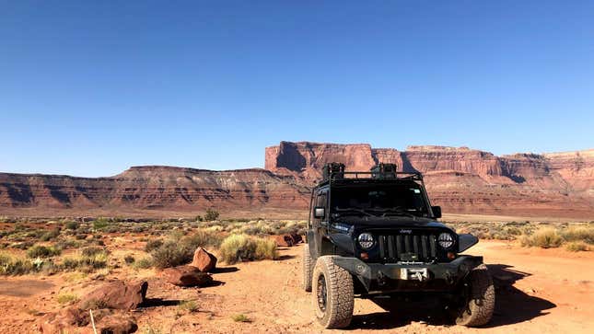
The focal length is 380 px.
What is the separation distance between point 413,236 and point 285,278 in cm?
584

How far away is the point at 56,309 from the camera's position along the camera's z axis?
762 cm

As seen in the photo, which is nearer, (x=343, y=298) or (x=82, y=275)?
(x=343, y=298)

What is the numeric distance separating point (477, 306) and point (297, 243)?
15.5 meters

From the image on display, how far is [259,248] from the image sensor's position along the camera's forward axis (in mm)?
14117

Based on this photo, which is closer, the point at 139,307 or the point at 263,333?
the point at 263,333

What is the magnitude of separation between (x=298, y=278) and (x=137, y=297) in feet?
15.4

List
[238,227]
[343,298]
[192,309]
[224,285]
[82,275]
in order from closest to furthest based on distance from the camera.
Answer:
[343,298] < [192,309] < [224,285] < [82,275] < [238,227]

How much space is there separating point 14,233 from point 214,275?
90.6ft

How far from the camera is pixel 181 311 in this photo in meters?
6.71

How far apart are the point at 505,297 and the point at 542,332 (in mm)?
2174

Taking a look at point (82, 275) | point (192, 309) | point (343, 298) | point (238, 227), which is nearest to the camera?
point (343, 298)

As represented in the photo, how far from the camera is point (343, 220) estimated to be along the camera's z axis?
20.9 ft

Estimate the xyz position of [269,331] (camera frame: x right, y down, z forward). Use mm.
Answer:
(-413, 2465, 5625)

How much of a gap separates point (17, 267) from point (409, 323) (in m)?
12.8

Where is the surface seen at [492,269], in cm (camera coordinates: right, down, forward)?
(544, 285, 1048)

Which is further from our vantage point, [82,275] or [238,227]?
[238,227]

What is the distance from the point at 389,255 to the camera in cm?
532

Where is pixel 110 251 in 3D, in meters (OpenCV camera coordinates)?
(-8.66, 3.95, 17.52)

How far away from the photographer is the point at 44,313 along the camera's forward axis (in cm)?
738

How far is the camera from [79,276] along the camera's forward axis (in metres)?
11.1

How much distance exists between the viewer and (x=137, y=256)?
624 inches

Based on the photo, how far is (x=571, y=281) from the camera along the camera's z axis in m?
8.66
